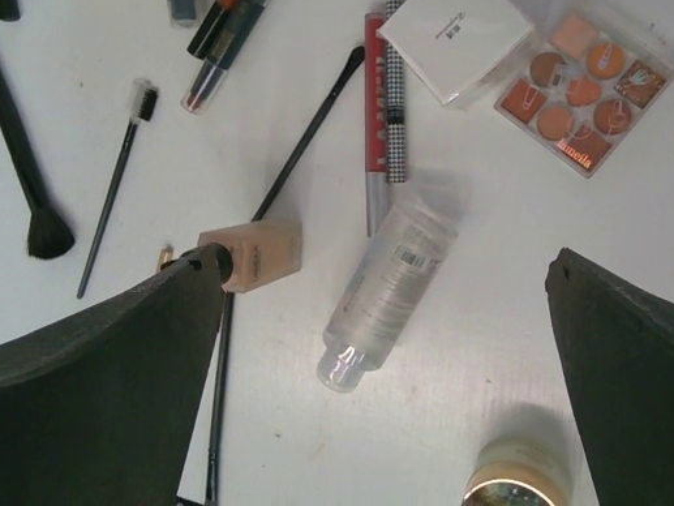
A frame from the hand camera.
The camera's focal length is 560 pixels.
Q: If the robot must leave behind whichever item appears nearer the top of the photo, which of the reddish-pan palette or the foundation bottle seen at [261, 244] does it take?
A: the foundation bottle
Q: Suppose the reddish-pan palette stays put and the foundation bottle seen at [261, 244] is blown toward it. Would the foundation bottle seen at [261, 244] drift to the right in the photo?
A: yes
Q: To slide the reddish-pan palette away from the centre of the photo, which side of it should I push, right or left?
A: left
